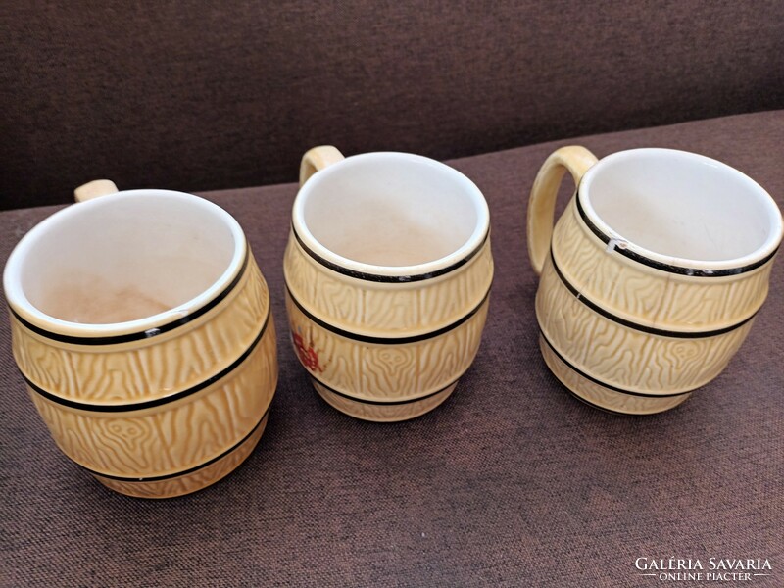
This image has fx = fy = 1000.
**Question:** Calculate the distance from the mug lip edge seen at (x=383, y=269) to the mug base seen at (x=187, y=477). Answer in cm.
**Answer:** Roughly 10.8 cm

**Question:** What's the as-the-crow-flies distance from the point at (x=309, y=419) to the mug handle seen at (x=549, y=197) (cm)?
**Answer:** Roughly 14.9 cm

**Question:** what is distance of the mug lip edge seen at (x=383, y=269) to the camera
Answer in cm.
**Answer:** Roughly 35.1 cm

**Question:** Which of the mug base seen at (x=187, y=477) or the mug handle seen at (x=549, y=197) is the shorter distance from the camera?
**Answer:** The mug base

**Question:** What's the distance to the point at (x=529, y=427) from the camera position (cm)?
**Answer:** Roughly 41.7 cm

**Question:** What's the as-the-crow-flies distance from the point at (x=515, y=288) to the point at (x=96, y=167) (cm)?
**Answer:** Roughly 26.7 cm

